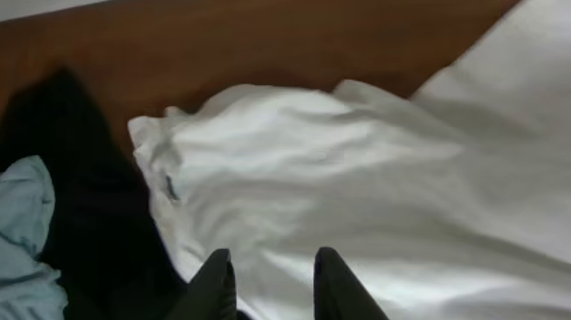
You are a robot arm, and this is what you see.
Straight-line range from the fingertips to the white cloth @ column 511, row 194: 0.27 m.
